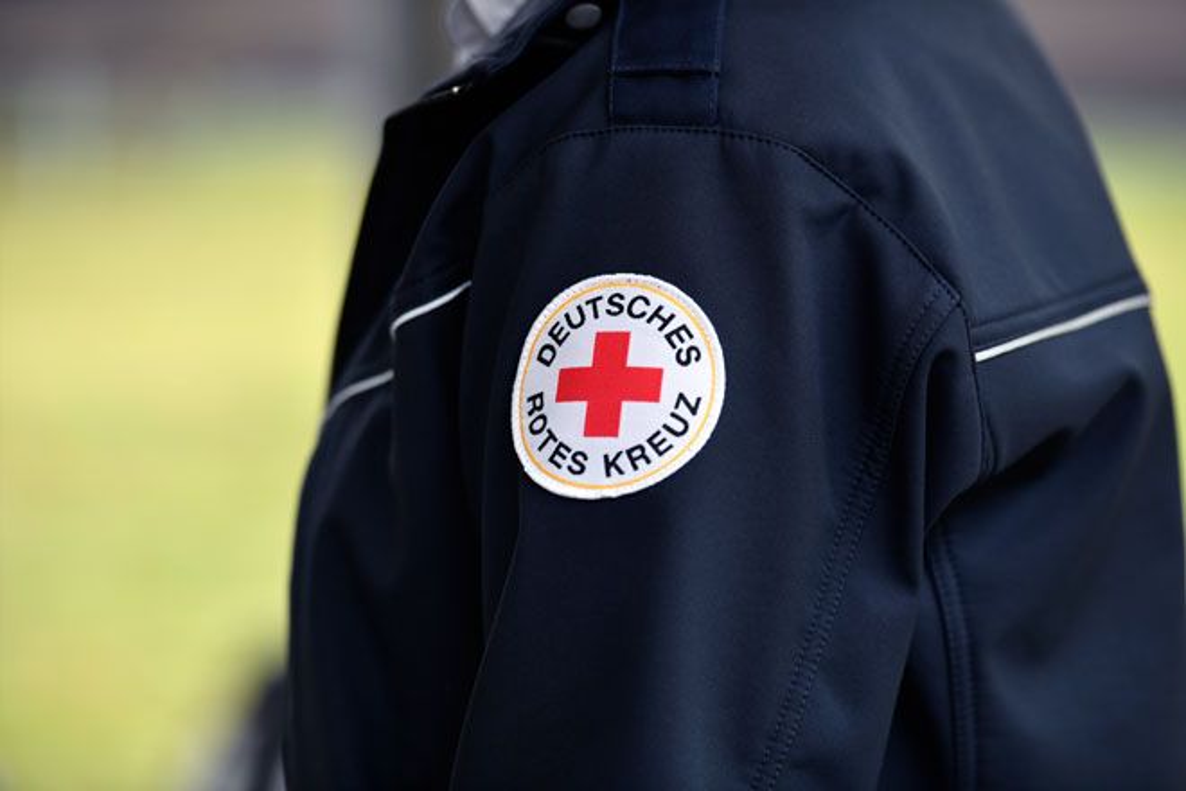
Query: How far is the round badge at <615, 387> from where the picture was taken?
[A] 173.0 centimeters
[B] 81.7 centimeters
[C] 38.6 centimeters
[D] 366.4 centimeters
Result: B
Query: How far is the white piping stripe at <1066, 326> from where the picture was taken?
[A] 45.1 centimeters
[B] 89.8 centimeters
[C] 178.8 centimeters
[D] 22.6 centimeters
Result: B
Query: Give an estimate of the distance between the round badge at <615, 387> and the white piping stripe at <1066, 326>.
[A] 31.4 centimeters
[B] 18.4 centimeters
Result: B
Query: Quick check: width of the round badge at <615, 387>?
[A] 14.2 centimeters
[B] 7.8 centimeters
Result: B
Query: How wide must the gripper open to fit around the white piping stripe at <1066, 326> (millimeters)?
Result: 4 millimeters
